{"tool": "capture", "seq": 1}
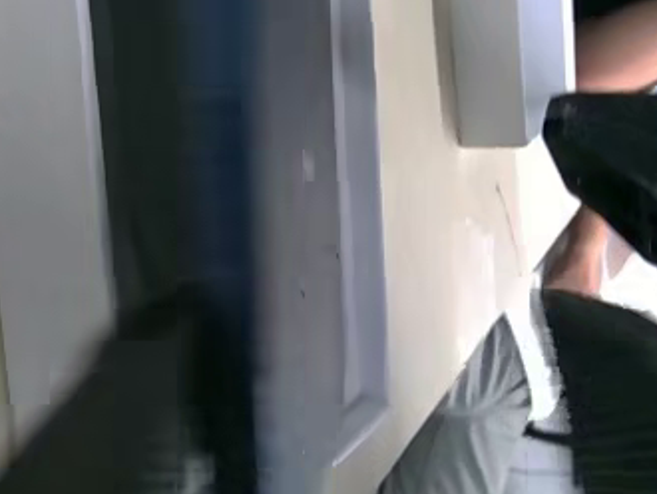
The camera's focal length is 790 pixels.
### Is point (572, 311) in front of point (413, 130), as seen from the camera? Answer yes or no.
yes

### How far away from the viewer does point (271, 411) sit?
95 mm

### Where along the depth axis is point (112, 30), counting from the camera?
95 mm

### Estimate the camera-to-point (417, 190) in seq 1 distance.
273 mm

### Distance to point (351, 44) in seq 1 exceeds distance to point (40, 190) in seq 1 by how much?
95 mm

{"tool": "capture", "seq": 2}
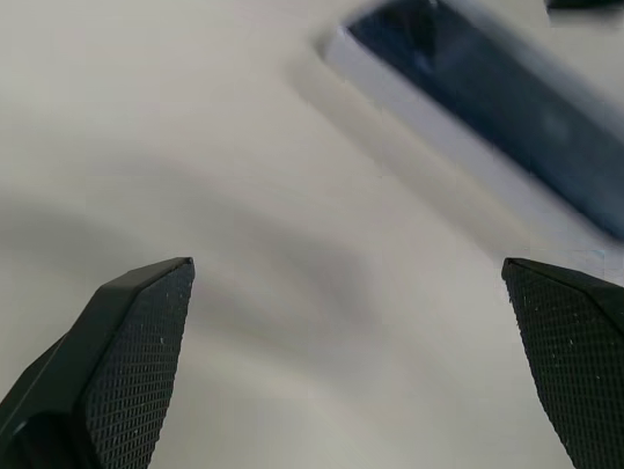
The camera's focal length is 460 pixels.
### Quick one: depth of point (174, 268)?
92 mm

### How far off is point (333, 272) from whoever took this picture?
164 mm

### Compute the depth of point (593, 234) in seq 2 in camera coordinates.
203 mm

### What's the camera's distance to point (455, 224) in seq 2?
197 mm

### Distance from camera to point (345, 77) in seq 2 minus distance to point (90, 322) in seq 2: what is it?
148 mm

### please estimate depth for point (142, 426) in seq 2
72 mm

